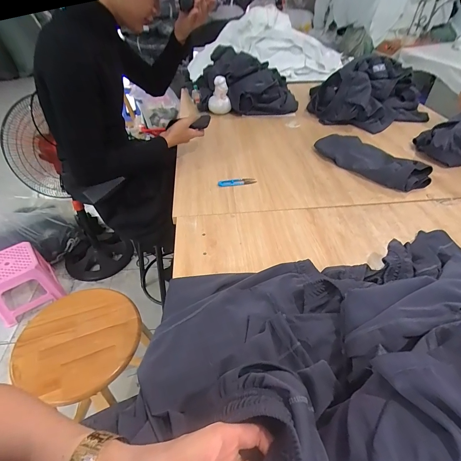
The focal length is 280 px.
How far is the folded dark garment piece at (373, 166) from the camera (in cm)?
93.7
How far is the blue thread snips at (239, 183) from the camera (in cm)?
90.1
